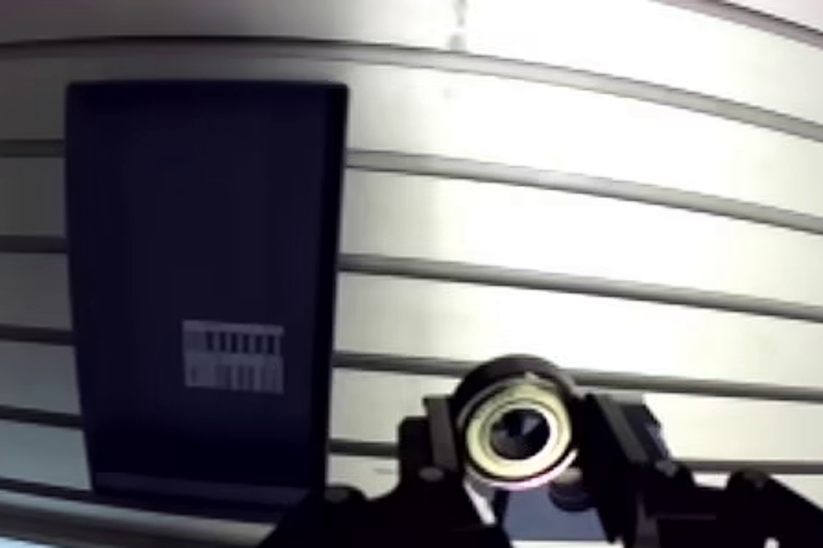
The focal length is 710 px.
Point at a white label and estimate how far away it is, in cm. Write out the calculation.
Location: (233, 349)
Opposite edges: (185, 357), (281, 357)
Size in the image = 281 - 185 = 96 px
Actual size ~ 4.9 cm
Depth = focal length * actual size / size in the image = 710 * 4.9 / 96 = 36.2 cm
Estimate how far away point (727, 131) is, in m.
0.312
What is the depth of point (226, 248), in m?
0.324
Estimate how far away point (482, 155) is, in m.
0.317
